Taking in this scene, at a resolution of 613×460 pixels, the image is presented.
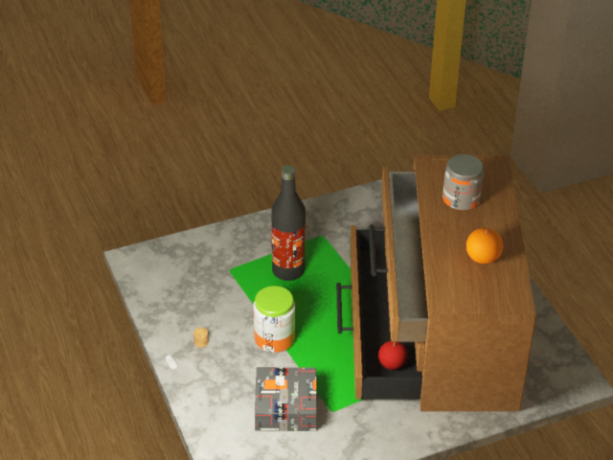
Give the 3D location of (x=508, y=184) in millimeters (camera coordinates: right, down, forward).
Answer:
(437, -99, 3034)

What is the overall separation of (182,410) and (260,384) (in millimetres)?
173

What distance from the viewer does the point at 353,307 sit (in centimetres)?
302.6

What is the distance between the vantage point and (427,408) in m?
2.918

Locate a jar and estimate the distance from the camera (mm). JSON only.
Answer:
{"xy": [274, 319], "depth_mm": 2967}

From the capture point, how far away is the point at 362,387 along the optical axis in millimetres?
2906

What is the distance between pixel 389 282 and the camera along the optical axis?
2.871 meters

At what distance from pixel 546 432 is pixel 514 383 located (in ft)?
4.204

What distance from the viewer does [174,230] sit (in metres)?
4.712

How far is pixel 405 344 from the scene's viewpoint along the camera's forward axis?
119.70 inches

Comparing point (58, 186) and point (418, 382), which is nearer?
point (418, 382)

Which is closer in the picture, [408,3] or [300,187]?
[300,187]

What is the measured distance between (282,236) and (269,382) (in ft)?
1.210

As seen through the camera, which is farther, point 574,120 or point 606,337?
point 574,120

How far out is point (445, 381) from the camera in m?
2.861

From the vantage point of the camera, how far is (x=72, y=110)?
5.187 metres

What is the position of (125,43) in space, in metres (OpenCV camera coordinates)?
(-0.710, -0.733, 5.504)

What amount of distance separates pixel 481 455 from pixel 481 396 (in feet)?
3.871
